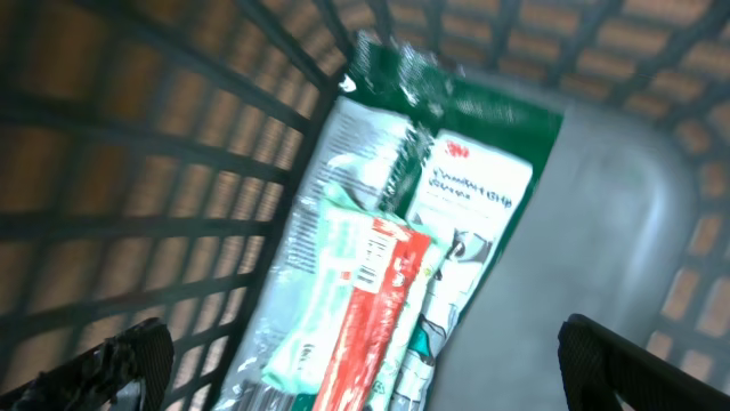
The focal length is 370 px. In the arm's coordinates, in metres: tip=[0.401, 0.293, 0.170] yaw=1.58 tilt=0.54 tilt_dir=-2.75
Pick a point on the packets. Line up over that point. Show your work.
Packets: pixel (388, 287)
Going straight down, the gripper lands at: (407, 276)
Offset right in the picture: about -0.010 m
Offset up in the picture: about -0.006 m
Picture right, in the arm's axes = (cos(yaw), sin(yaw)) = (cos(1.58), sin(1.58)) = (-0.009, 1.000)
Picture up, in the arm's axes = (-sin(yaw), cos(yaw)) = (-1.000, -0.009)
Move = offset right * picture right + offset up * picture up = -0.010 * (-0.009, 1.000) + (-0.006) * (-1.000, -0.009) = (0.006, -0.010) m
Target = tip + move = (0.401, 0.293) + (0.006, -0.010) = (0.407, 0.283) m
Distance to move = sqrt(0.006^2 + (-0.010)^2) = 0.012 m
Lined up before the move (within 0.02 m)? 0.012 < 0.02, so yes
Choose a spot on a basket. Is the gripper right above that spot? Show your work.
Basket: pixel (172, 150)
Going straight down, the gripper lands at: (407, 276)
Offset right in the picture: about -0.089 m
Offset up in the picture: about 0.059 m
Picture right, in the arm's axes = (cos(yaw), sin(yaw)) = (cos(1.58), sin(1.58)) = (-0.009, 1.000)
Picture up, in the arm's axes = (-sin(yaw), cos(yaw)) = (-1.000, -0.009)
Move = offset right * picture right + offset up * picture up = -0.089 * (-0.009, 1.000) + 0.059 * (-1.000, -0.009) = (-0.058, -0.090) m
Target = tip + move = (0.401, 0.293) + (-0.058, -0.090) = (0.343, 0.203) m
Distance to move = sqrt((-0.058)^2 + (-0.090)^2) = 0.107 m
Lined up (within 0.02 m)? 0.107 >= 0.02, so no
